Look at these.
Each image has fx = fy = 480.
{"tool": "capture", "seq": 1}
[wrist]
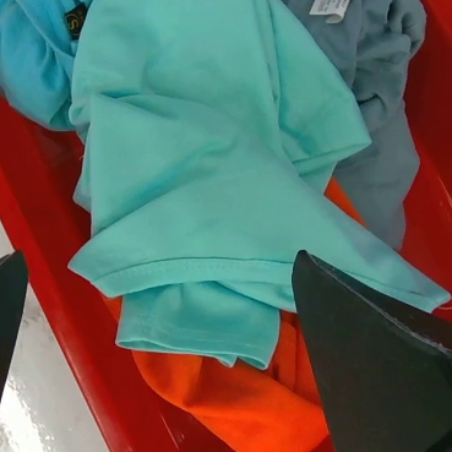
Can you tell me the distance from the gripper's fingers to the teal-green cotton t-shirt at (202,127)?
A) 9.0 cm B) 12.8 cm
B
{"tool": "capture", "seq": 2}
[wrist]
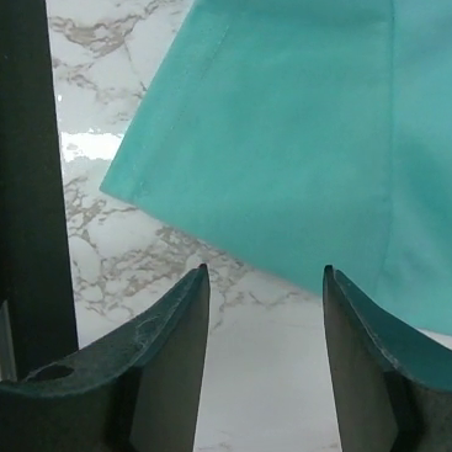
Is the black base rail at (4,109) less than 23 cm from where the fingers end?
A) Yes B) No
A
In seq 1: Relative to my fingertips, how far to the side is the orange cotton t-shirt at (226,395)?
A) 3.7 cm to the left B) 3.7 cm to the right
B
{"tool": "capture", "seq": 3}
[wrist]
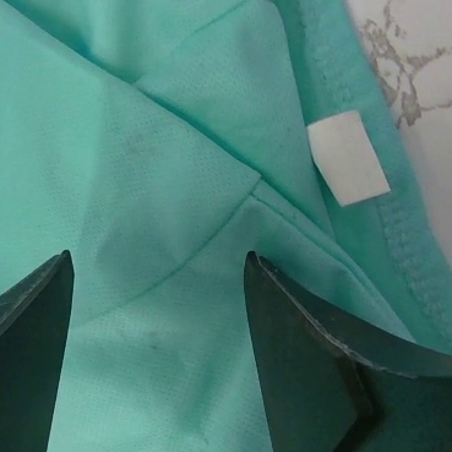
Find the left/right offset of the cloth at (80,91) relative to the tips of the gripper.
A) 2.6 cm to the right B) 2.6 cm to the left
B
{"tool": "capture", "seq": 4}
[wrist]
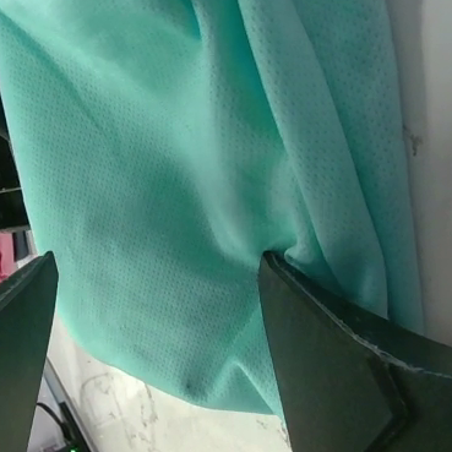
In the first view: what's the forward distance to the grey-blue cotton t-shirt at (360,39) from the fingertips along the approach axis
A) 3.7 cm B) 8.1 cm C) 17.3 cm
C
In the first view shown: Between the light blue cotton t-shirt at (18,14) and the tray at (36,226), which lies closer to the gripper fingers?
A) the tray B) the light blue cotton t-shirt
A
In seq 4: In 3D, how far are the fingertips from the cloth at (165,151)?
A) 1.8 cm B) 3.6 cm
B
